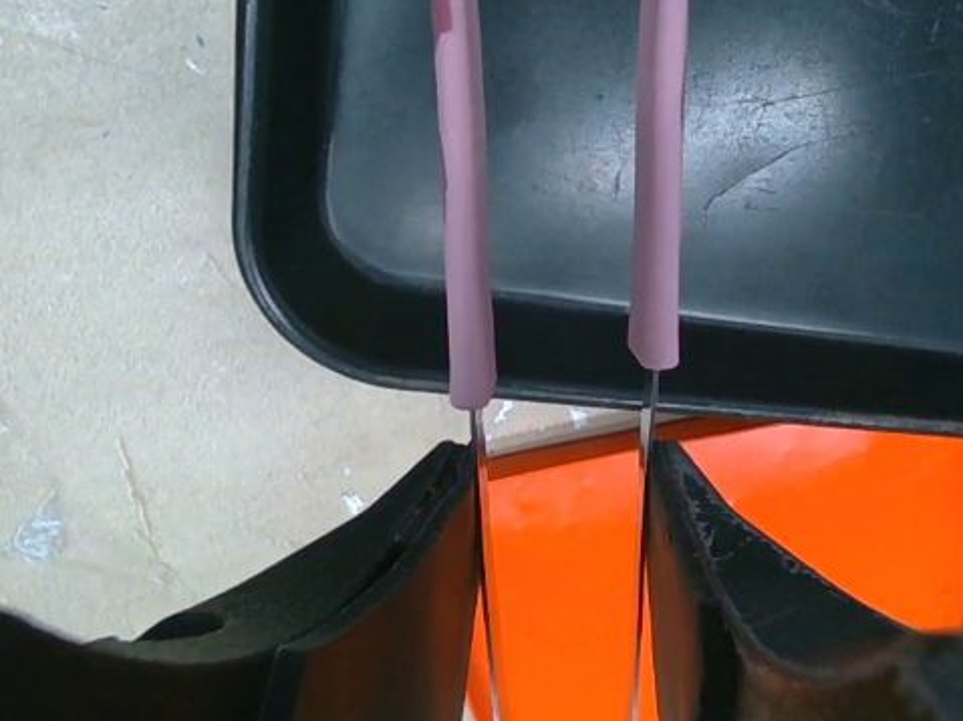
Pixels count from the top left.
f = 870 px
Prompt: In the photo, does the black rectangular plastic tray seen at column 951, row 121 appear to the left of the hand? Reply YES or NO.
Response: NO

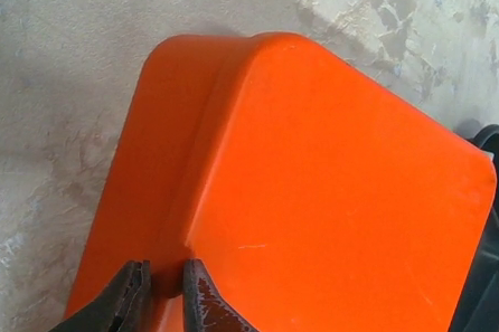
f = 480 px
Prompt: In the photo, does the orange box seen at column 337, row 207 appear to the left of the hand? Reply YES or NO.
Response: NO

